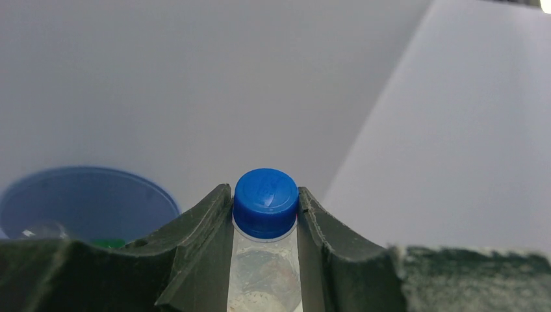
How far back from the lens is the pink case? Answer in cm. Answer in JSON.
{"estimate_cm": null}

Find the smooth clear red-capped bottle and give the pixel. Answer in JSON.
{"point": null}

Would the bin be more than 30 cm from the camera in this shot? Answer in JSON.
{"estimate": true}

